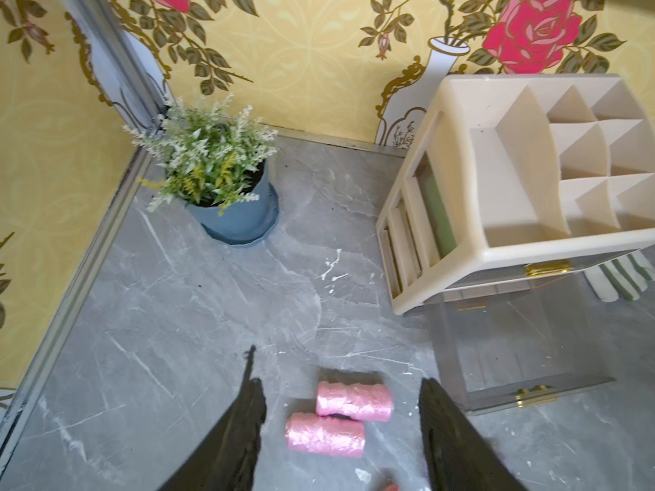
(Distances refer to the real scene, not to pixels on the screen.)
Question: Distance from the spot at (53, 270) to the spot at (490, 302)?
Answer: 0.700 m

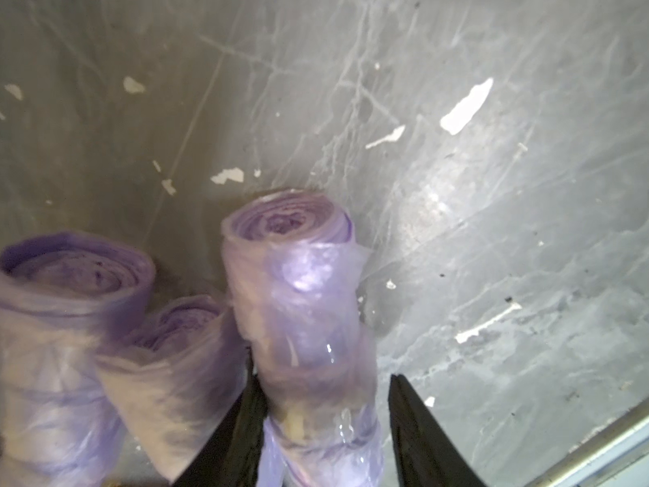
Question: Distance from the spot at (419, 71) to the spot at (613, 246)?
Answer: 0.085 m

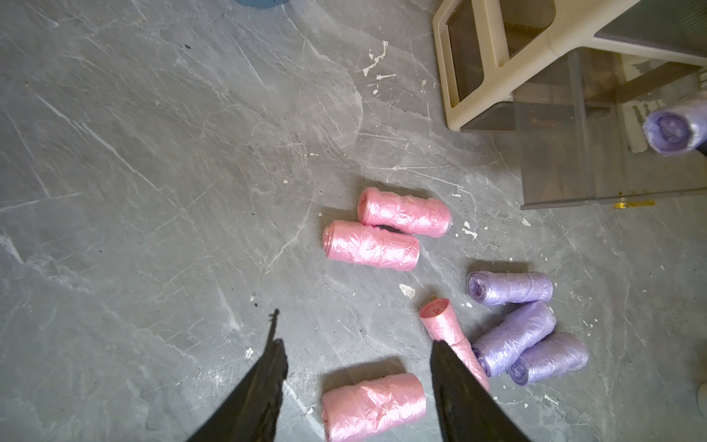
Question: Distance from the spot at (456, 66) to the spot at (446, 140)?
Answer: 0.083 m

